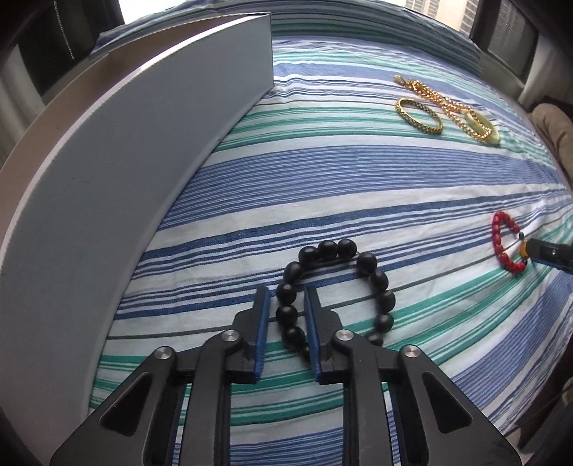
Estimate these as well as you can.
Operator: From this vantage point, how far off is the spot at (134, 257)? Reply in plain English.
Robot: About 5.1 inches.
Operator: depth from camera for the spot at (115, 265)
Reply in plain English.
Robot: Depth: 4.5 inches.
Operator: What is the distance between the spot at (355, 191) and the spot at (290, 331), measured point to point? Reply in plain English.
Robot: It's about 4.3 inches.
